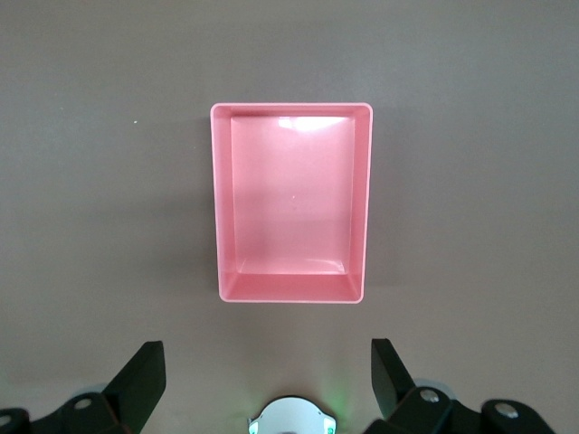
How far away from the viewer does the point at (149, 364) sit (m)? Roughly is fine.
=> 0.13 meters
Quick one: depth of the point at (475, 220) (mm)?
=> 645 millimeters
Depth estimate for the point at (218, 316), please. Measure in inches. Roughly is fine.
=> 28 inches
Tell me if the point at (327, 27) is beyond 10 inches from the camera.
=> Yes
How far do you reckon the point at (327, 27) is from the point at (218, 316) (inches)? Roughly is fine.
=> 22 inches
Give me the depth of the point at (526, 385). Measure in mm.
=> 725 millimeters
